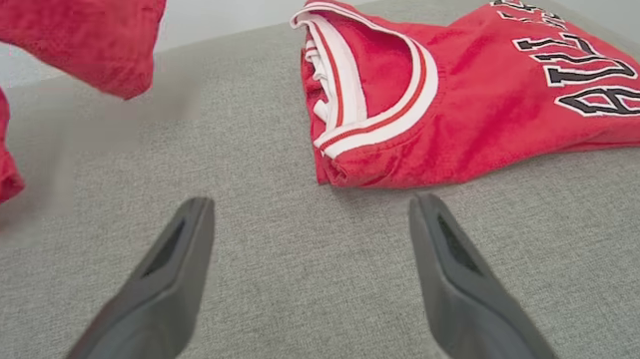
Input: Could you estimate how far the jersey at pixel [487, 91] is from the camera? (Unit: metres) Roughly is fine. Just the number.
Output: 0.27
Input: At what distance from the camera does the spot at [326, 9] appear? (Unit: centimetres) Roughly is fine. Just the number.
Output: 34
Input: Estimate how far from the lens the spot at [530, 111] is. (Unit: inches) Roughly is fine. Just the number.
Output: 11
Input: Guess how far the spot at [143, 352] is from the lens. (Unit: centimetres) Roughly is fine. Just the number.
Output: 7
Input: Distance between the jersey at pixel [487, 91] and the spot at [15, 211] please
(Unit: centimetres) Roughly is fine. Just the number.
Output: 28
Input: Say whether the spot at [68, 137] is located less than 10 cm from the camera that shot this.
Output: no
